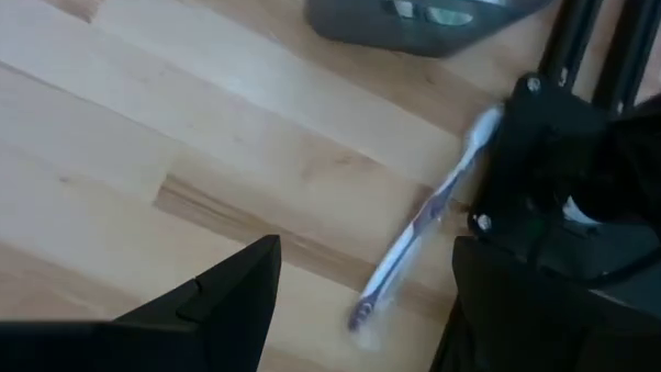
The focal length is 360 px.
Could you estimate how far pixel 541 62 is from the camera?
27.8 cm

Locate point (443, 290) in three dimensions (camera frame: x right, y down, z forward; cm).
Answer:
(8.1, 7.5, 25.3)

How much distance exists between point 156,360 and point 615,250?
0.31 metres

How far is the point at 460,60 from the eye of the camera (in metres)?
0.27

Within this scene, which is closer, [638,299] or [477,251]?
[477,251]

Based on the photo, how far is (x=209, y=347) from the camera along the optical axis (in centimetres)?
6.1

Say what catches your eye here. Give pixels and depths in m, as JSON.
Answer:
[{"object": "purple handle", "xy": [423, 214], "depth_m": 0.253}]

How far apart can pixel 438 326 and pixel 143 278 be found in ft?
0.66

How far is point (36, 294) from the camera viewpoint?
20.7cm

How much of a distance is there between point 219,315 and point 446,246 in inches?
8.64

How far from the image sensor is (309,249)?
238mm

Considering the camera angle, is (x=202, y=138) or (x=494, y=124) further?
(x=494, y=124)

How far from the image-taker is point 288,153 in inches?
9.45

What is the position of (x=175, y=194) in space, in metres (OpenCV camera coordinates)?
(-0.098, 0.006, 0.225)

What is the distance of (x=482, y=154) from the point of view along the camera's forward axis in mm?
257

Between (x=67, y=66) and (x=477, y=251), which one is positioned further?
(x=67, y=66)

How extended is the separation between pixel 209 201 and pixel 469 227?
17.5 cm

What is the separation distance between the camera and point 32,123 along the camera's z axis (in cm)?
21.3
